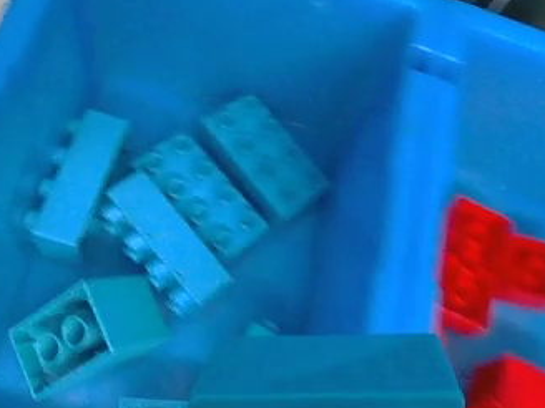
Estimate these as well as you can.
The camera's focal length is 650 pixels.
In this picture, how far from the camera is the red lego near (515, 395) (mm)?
Its depth is about 296 mm.
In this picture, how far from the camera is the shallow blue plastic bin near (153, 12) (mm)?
Its depth is about 286 mm.
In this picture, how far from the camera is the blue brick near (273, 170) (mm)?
Its depth is about 318 mm.
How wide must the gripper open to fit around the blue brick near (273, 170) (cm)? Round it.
That'd be about 3 cm.
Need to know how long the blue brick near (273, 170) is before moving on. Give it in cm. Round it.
I'd put the blue brick near (273, 170) at 6 cm.
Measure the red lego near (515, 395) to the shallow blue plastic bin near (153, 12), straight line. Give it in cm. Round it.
It's about 24 cm.
